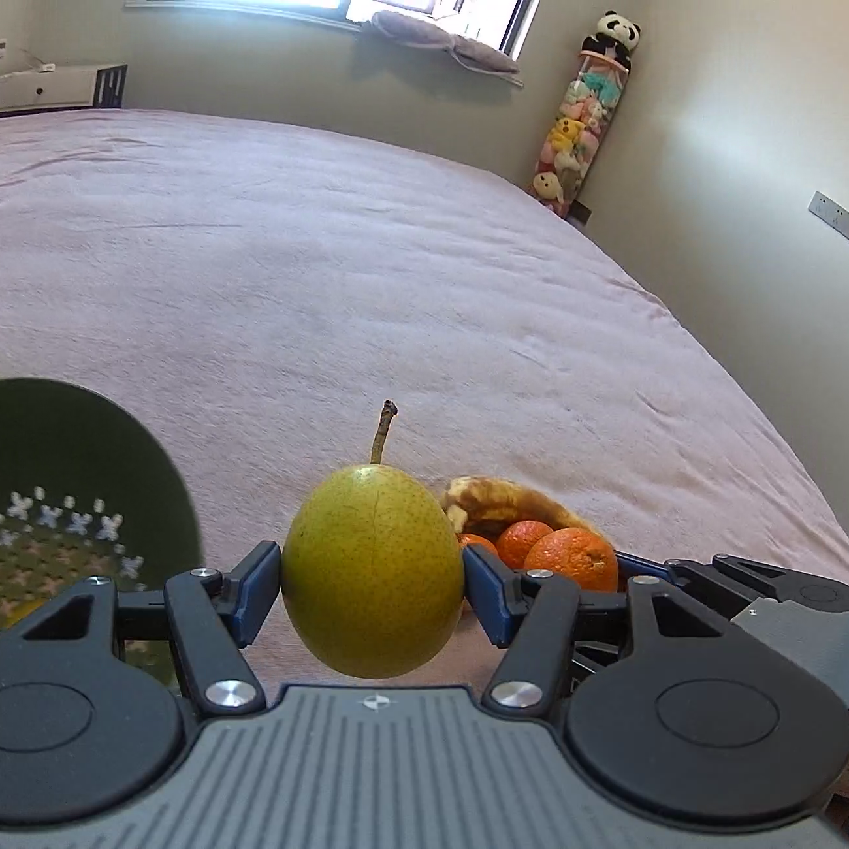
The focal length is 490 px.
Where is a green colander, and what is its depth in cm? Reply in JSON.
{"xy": [13, 457], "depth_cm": 22.3}
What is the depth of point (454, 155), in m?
2.12
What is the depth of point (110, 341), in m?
0.37
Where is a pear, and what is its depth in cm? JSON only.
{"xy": [373, 578], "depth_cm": 12.3}
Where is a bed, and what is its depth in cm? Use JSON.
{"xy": [307, 261], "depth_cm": 56.8}
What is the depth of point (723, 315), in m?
1.49
